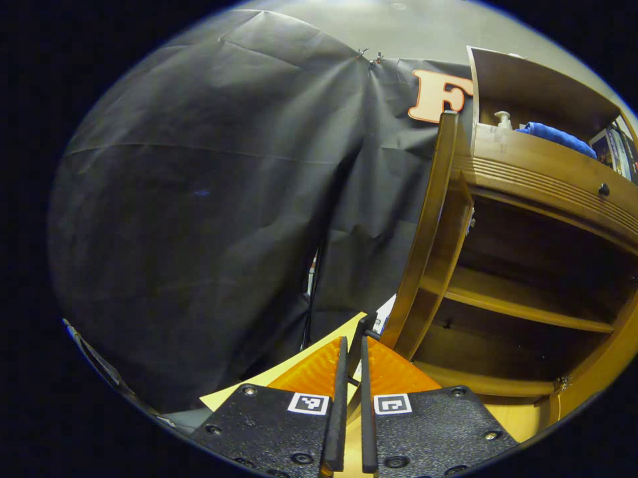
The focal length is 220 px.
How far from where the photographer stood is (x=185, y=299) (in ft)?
1.55

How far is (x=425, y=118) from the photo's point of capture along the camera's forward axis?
60.1 centimetres

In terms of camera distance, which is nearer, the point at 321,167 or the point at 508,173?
the point at 508,173

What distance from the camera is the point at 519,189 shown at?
0.22m

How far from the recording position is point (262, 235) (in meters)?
0.58

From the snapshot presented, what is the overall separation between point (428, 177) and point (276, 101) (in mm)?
568

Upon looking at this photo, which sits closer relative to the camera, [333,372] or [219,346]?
[333,372]

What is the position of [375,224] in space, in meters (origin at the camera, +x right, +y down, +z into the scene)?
(0.189, -0.058, 0.700)

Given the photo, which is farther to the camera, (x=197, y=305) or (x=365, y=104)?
(x=365, y=104)

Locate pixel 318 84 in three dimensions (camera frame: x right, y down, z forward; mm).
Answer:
(-38, -580, 532)

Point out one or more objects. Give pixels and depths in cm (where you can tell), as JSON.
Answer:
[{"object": "blue cloth", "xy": [555, 136]}, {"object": "dark knob", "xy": [603, 190]}, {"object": "wooden shoe cabinet", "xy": [551, 186]}, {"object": "pump bottle", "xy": [503, 119], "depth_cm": 34.6}]

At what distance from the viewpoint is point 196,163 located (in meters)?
0.41

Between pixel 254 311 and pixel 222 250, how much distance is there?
26.4 cm

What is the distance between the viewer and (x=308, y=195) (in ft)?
2.00

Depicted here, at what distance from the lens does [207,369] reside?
54.3 cm

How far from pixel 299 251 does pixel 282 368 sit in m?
0.42

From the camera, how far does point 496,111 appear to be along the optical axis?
42.4cm

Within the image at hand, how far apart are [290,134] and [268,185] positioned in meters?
0.18
